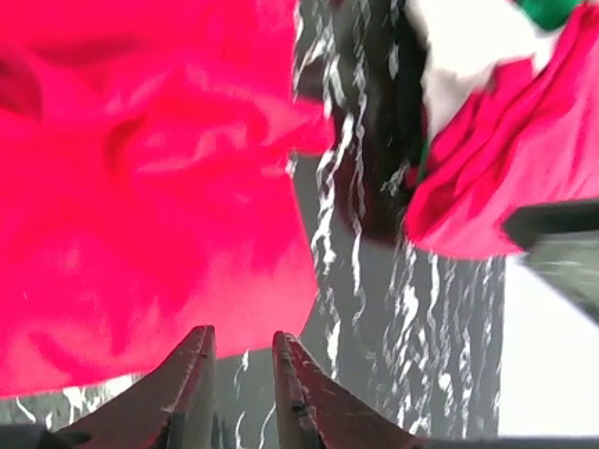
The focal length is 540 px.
The camera sees the surface at (233, 175) at a depth of 27.4 centimetres.
The surface at (190, 282) sits 23.8 centimetres from the camera.
The camera depth at the surface at (235, 409) is 34.1 centimetres.
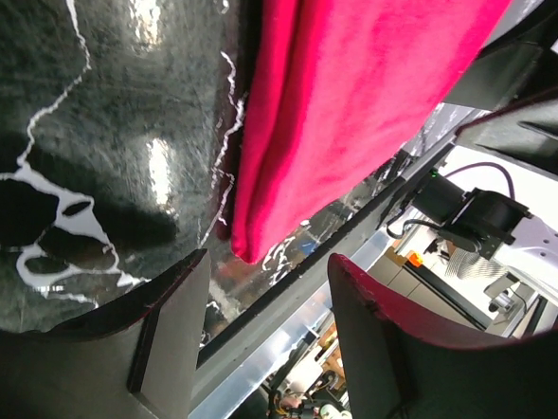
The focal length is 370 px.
The camera sees the surface at (484, 55) at a depth of 25.8 centimetres.
The surface at (112, 261) sits 12.1 centimetres from the camera.
The camera depth at the surface at (357, 364) is 10.2 centimetres.
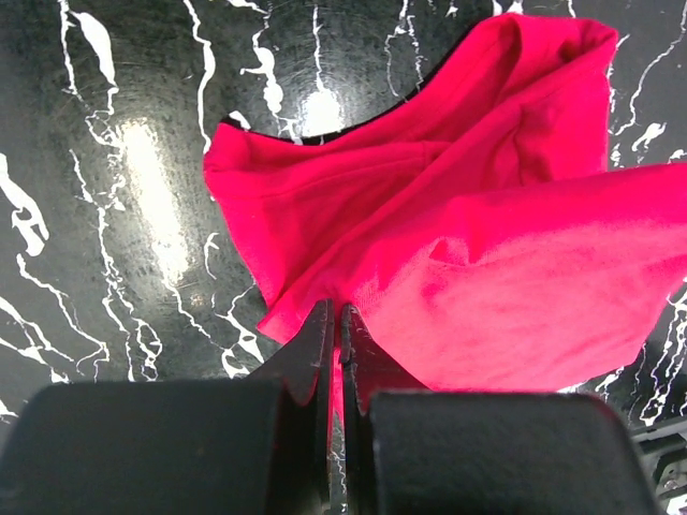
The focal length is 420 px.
The camera sees the surface at (571, 102) at a depth of 21.6 centimetres.
The surface at (477, 83) sits 21.3 centimetres from the camera.
The camera depth at the surface at (127, 132) is 19.3 centimetres.
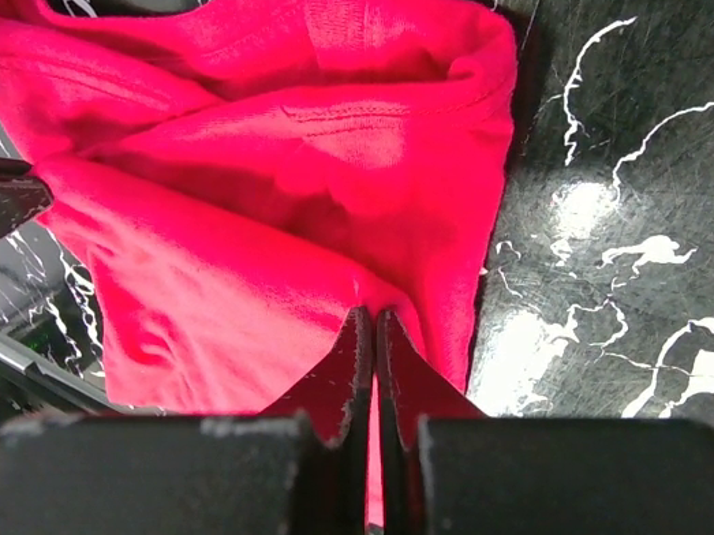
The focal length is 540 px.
The camera sees the surface at (34, 238) at a depth of 32.0 centimetres.
The surface at (253, 489) sits 3.2 centimetres from the camera.
The camera depth at the surface at (571, 296) is 17.1 centimetres.
